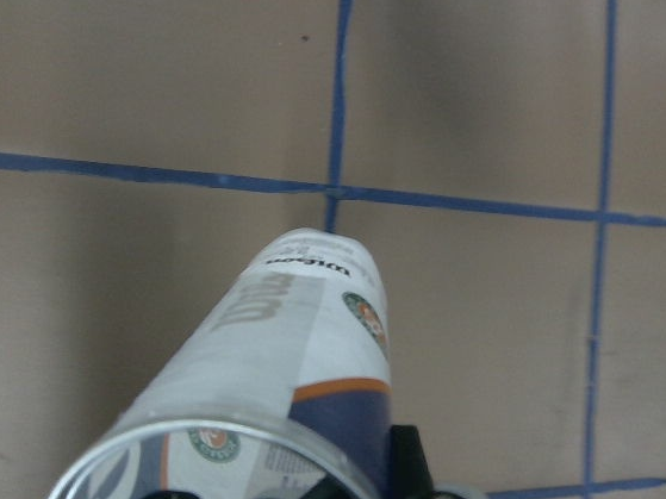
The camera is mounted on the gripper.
How far does the surface at (427, 449) lie from the point of view of this shot? [mm] Just the number.

430

How far is the surface at (655, 191) from me, looking through this camera? [mm] Just the number.

486

Work out how far the surface at (87, 304) is from the camera's viewpoint. [mm] Just the number.

359

What is the depth value of the surface at (81, 384)? [mm] Just the number.

359

